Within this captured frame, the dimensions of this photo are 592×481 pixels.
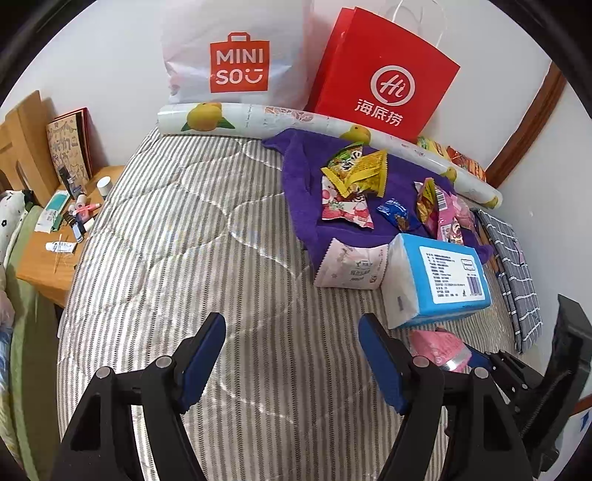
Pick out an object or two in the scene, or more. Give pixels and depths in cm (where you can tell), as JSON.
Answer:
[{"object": "wooden bedside table", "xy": [54, 236]}, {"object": "grey checked cloth", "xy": [514, 266]}, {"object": "purple towel", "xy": [299, 185], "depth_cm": 24.6}, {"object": "red paper bag", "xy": [384, 81], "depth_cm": 28.0}, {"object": "tissue pack", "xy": [444, 276], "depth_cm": 20.2}, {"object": "white MINISO bag", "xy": [236, 56]}]

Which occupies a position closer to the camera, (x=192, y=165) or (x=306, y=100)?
(x=192, y=165)

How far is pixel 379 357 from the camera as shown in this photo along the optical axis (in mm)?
85

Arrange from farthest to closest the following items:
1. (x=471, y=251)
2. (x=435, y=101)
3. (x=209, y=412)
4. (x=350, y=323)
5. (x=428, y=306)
(x=435, y=101)
(x=471, y=251)
(x=350, y=323)
(x=428, y=306)
(x=209, y=412)

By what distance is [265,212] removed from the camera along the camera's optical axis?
0.27 metres

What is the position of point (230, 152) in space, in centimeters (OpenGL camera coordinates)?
(-9.4, 15.9, -31.1)

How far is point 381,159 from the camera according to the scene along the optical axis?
0.26 m

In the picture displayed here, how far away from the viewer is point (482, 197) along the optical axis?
0.45 m

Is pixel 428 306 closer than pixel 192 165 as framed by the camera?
Yes

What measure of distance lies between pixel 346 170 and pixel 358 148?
0.189ft

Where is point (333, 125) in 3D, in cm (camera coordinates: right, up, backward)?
(6.7, 21.2, -31.7)

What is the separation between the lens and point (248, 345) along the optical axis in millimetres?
185

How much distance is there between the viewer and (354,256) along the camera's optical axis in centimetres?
21.4

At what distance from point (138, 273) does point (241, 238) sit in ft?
0.38

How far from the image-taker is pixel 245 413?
0.501ft

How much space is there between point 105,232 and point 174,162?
5.58 inches

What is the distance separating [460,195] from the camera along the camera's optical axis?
0.46 meters
